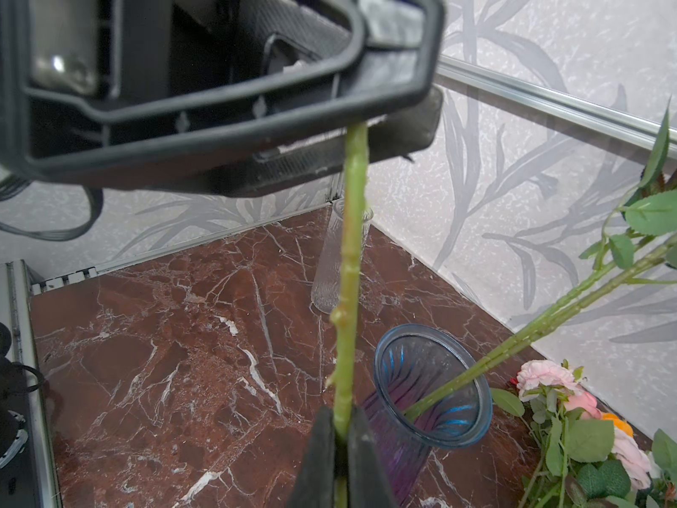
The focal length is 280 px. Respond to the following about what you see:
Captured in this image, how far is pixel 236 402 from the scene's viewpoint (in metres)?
0.403

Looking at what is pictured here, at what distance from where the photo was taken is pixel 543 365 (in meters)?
0.434

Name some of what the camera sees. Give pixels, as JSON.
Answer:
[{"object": "ribbed blue-to-purple glass vase", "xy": [403, 453]}]

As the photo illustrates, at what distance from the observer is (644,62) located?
40.8 cm

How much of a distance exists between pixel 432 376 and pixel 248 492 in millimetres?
255

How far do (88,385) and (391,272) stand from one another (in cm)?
56.4

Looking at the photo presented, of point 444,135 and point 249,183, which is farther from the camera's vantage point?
point 444,135

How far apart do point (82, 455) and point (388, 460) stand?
0.352 m

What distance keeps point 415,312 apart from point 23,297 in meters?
0.684

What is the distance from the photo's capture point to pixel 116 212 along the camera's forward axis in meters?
0.565

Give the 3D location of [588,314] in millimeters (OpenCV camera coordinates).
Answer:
(467, 106, 537)

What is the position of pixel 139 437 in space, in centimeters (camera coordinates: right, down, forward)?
(-24.7, 21.3, 35.1)

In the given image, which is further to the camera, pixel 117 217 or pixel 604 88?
pixel 117 217

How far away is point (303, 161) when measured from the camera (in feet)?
0.320

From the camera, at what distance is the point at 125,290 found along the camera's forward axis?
500 millimetres

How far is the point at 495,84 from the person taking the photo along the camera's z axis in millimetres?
528

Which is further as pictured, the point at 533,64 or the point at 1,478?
the point at 533,64

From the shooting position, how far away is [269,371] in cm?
44.6
